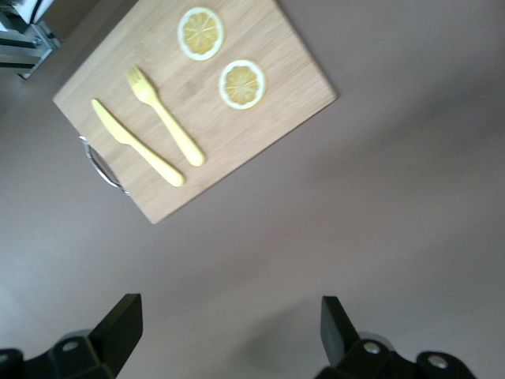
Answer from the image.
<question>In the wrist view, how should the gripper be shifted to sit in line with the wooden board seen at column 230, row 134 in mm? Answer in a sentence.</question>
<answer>Pointing the fingers straight at the wooden board calls for a shift of 19 millimetres left and 106 millimetres up.</answer>
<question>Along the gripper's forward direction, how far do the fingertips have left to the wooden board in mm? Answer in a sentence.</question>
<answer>Projected onto the approach axis, the distance from the fingertips to the wooden board comes to 261 millimetres.</answer>
